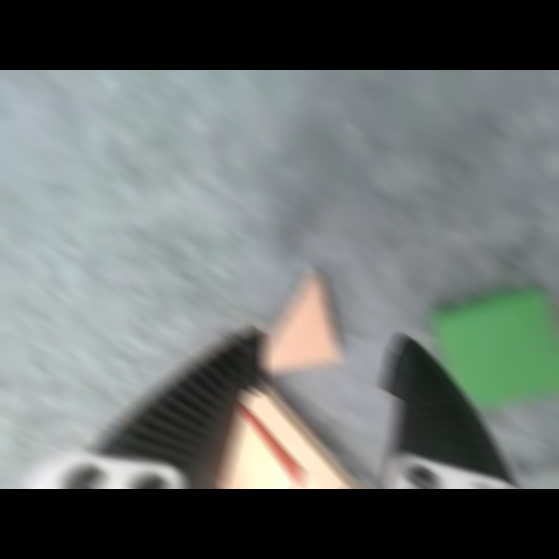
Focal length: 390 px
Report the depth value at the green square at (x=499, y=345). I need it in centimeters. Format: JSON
{"answer_cm": 13.6}
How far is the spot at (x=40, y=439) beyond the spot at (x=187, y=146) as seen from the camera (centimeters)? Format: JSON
{"answer_cm": 4.0}
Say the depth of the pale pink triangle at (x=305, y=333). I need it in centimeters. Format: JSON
{"answer_cm": 15.3}
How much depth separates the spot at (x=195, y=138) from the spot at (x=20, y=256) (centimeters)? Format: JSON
{"answer_cm": 2.4}
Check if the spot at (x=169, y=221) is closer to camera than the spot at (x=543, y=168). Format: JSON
{"answer": false}
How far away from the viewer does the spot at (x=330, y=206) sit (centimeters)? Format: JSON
{"answer_cm": 14.6}
